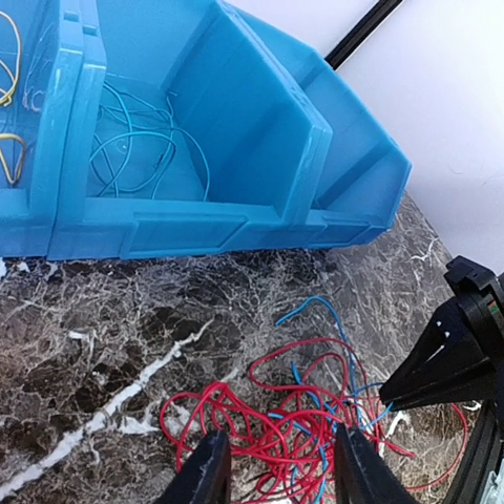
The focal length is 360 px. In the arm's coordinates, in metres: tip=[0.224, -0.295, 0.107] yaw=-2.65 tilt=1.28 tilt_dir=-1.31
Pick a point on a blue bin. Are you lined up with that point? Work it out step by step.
Blue bin: at (197, 81)
Where the gripper would land if lowered vertically: (160, 475)
Error right in the image ≈ -0.059 m, after correcting for the viewing angle (in raw pixels, the point is right of the landing spot)
Error up in the image ≈ 0.291 m
Image right, in the arm's axes = (cos(yaw), sin(yaw)) = (cos(-2.65), sin(-2.65)) = (-0.882, -0.472)
Image up, in the arm's axes = (-sin(yaw), cos(yaw)) = (0.472, -0.882)
Move = error right × image right + error up × image up = -0.059 × (-0.882, -0.472) + 0.291 × (0.472, -0.882) = (0.189, -0.229) m
Target = tip + move = (0.224, -0.295) + (0.189, -0.229) = (0.413, -0.524) m
Length of the move = √(0.189² + (-0.229)²) = 0.297 m
Lined up (within 0.02 m)? 0.297 ≥ 0.02, so no
